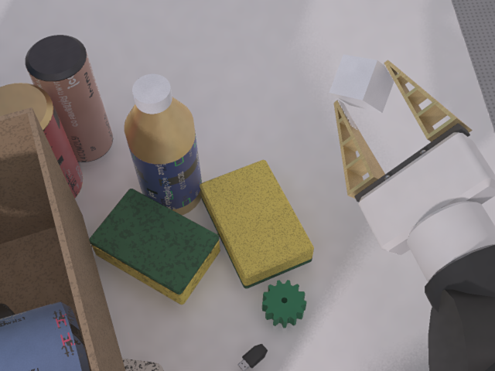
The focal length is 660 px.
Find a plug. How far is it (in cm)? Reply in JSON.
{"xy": [253, 357], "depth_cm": 56.3}
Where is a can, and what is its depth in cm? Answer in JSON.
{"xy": [72, 93], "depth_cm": 58.1}
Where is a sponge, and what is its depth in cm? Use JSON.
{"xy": [256, 223], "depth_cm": 60.6}
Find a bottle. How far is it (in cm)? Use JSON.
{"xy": [163, 145], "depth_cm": 54.3}
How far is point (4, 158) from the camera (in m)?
0.525
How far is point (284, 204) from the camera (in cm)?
61.6
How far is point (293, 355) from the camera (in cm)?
57.0
